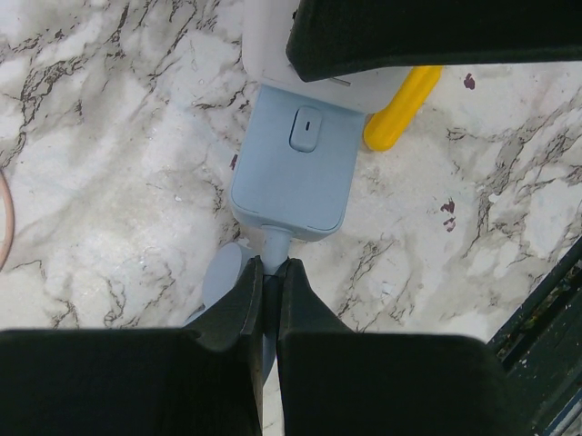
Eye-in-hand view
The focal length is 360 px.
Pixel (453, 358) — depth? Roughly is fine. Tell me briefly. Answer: In camera coordinates, pixel (453, 358) has a depth of 3 cm.
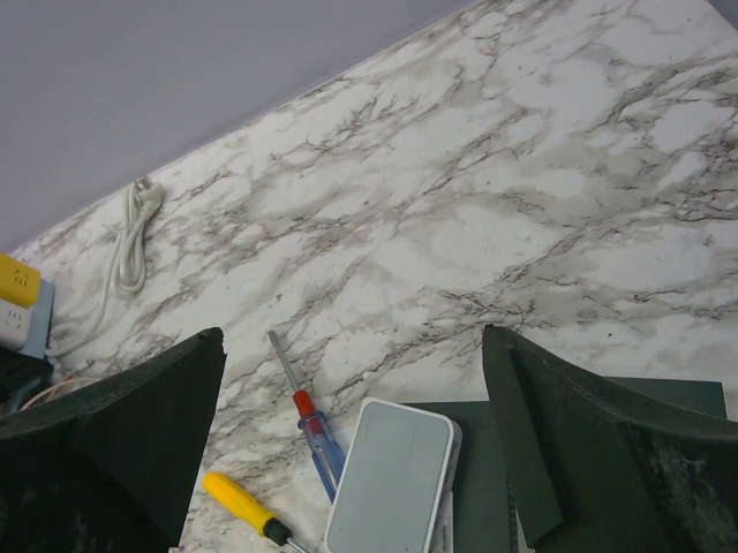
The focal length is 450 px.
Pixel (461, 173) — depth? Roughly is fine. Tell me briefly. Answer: In camera coordinates, pixel (461, 173) has a depth of 43 cm.
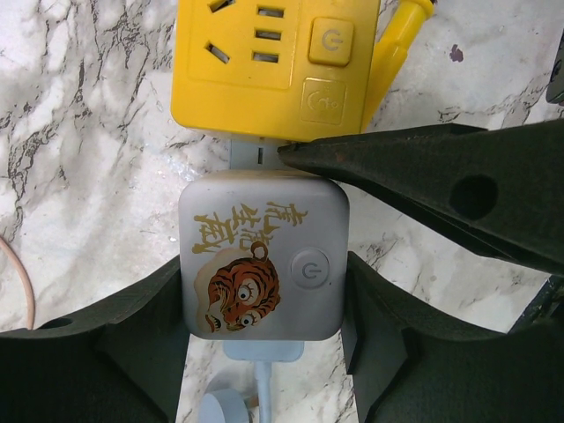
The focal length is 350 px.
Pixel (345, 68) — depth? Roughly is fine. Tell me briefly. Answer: In camera coordinates, pixel (345, 68) has a depth of 10 cm.
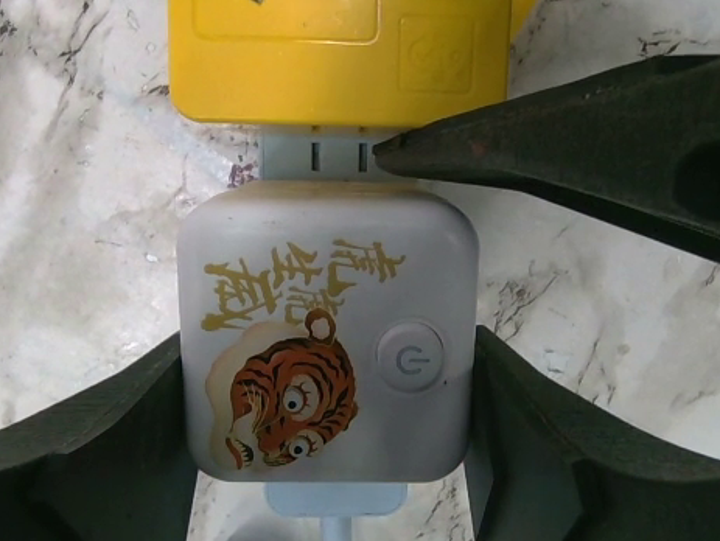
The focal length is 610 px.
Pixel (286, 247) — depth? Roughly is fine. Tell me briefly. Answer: In camera coordinates, pixel (286, 247) has a depth of 11 cm.
